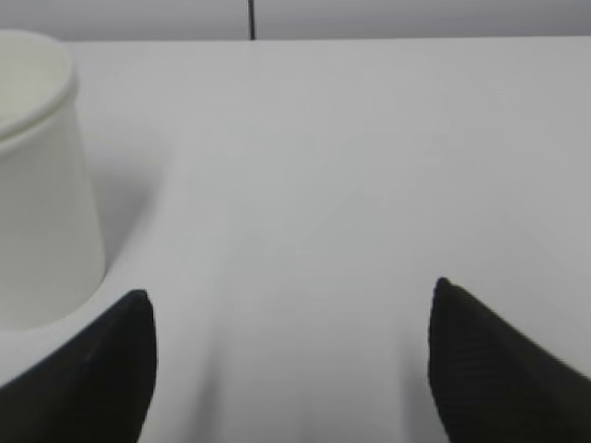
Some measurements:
How much farther away does pixel <112, 211> sit than pixel <20, 346>, in cm? Round it.
5

How far would I have to move to get from pixel <20, 14> to pixel <112, 211> in a straight line, in cm? Round it.
23

How far off is pixel <328, 346> from whoever took this picture, in cm? Round it.
20

What's the camera depth reading for pixel <20, 14>, in cm? Round it.
39

